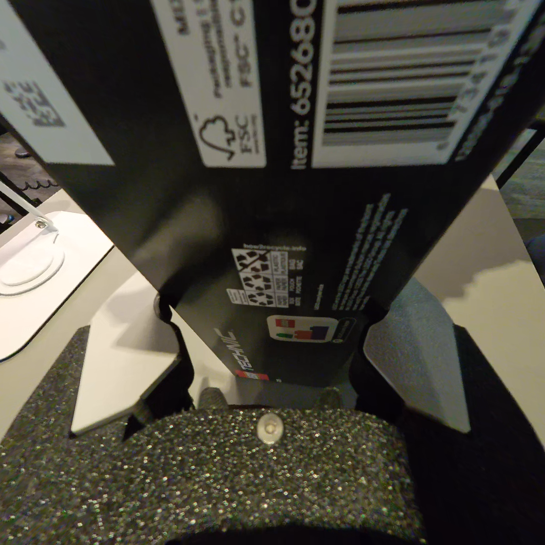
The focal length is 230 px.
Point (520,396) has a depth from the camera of 20.5 cm.
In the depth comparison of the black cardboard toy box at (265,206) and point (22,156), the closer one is the black cardboard toy box at (265,206).
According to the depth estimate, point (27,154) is 228.3 cm from the camera.
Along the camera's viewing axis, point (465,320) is 24.8 cm out.
